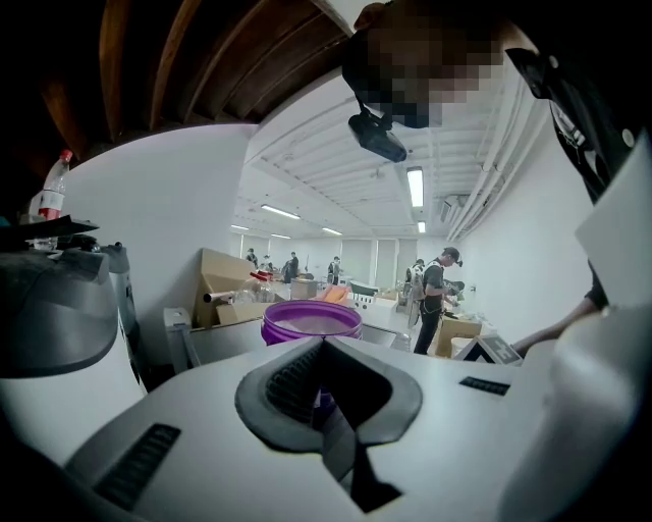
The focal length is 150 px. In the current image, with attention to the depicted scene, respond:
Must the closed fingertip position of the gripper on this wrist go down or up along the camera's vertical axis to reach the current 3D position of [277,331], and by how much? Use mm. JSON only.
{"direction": "down", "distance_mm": 36}

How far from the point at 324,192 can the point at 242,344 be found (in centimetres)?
322.8

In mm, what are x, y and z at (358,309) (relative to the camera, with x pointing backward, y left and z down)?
(-3361, -821, 1085)

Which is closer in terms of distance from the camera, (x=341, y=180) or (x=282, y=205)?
(x=341, y=180)

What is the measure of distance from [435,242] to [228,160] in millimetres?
5148

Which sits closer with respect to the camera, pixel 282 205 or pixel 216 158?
pixel 216 158

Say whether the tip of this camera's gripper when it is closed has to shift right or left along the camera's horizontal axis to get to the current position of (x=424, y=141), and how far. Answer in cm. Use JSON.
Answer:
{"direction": "right", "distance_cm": 118.6}

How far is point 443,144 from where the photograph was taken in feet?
4.132

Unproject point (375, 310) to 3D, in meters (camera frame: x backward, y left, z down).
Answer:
(-3.154, -1.159, 1.058)

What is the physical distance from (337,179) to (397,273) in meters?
3.369

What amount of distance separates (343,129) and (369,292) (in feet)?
13.850

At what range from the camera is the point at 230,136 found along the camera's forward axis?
43.74 inches

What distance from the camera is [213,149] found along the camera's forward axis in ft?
3.337

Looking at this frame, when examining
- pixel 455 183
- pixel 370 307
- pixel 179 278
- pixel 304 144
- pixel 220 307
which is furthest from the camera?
pixel 370 307

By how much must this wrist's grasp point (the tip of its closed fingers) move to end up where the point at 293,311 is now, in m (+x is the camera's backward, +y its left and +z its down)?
(-0.209, 0.068, 0.054)

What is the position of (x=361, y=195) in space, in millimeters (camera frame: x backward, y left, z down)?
(-3028, -823, -1395)

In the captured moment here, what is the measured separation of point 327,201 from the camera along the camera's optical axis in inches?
133.11

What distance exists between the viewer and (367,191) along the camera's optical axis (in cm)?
281.7

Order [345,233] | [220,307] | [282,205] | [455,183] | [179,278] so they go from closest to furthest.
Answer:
[220,307] → [179,278] → [455,183] → [282,205] → [345,233]

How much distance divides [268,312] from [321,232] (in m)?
4.639

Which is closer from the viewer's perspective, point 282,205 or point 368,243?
point 282,205

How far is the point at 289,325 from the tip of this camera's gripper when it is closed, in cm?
20.5

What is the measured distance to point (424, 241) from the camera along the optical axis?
4157 millimetres

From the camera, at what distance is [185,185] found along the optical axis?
2.984 ft

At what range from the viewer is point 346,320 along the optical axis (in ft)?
0.945

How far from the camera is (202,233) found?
1100mm

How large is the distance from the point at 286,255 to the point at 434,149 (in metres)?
4.812
